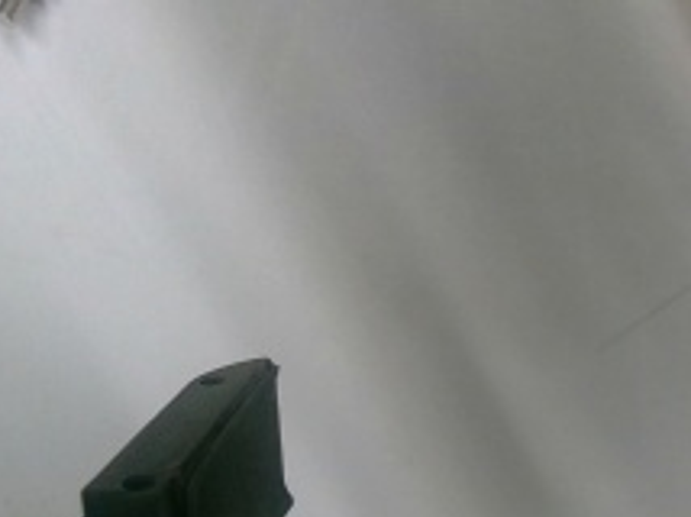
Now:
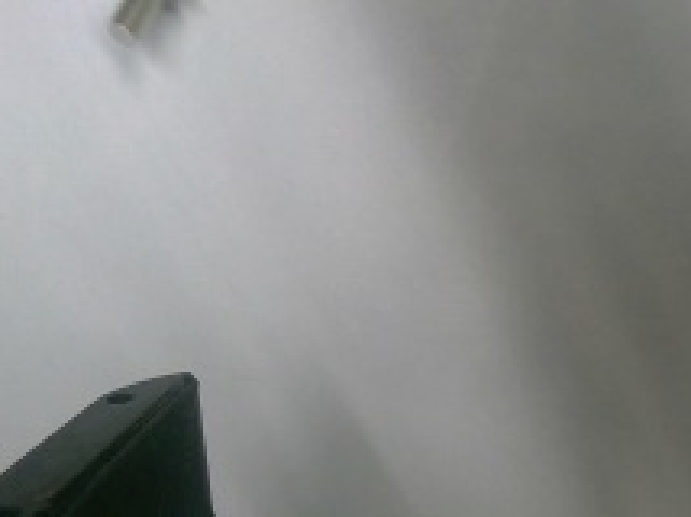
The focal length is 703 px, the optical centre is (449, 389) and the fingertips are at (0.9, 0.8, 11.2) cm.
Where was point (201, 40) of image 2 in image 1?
[62, 20]
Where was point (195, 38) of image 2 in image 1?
[57, 19]
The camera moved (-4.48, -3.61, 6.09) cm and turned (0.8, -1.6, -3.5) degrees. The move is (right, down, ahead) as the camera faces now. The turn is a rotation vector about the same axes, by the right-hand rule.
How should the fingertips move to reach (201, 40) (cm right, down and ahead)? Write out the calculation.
Match in image 1: (62, 20)
Lens distortion: small
With the camera's turn undone = (62, 20) rotated by (-0.8, 1.6, 3.5) degrees = (112, 16)
Parallax in x = 112 - 201 = -89 px
Pixels from centre = 112 - 449 = -337 px
Depth = (focal length · move right - pixels from centre · move ahead) / parallax = (703 · (-4.48) - (-337) · 6.09) / (-89) = (-3149.44 - (-2052.33)) / (-89) = -1097.11 / (-89) = 12.3 cm
Right of the camera = (x - centre x) · depth / focal length = (201 - 449) · 12.3 / 703 = -4.3 cm
Down from the camera = (y - centre y) · depth / focal length = (40 - 389) · 12.3 / 703 = -6.1 cm
From the fingertips = (right, down, depth) - fingertips = (-4.3, -6.1, 12.3) - (0.9, 0.8, 11.2) = (-5.2, -6.9, 1.1) cm
Between the fingers? no
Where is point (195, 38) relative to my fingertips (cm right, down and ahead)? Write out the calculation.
Match in image 1: (57, 19)
Lens distortion: small
With the camera's turn undone = (57, 19) rotated by (-0.8, 1.6, 3.5) degrees = (107, 15)
Parallax in x = 107 - 195 = -88 px
Pixels from centre = 107 - 449 = -342 px
Depth = (focal length · move right - pixels from centre · move ahead) / parallax = (703 · (-4.48) - (-342) · 6.09) / (-88) = (-3149.44 - (-2082.78)) / (-88) = -1066.66 / (-88) = 12.1 cm
Right of the camera = (x - centre x) · depth / focal length = (195 - 449) · 12.1 / 703 = -4.4 cm
Down from the camera = (y - centre y) · depth / focal length = (38 - 389) · 12.1 / 703 = -6.0 cm
From the fingertips = (right, down, depth) - fingertips = (-4.4, -6.0, 12.1) - (0.9, 0.8, 11.2) = (-5.3, -6.8, 0.9) cm
Between the fingers? no
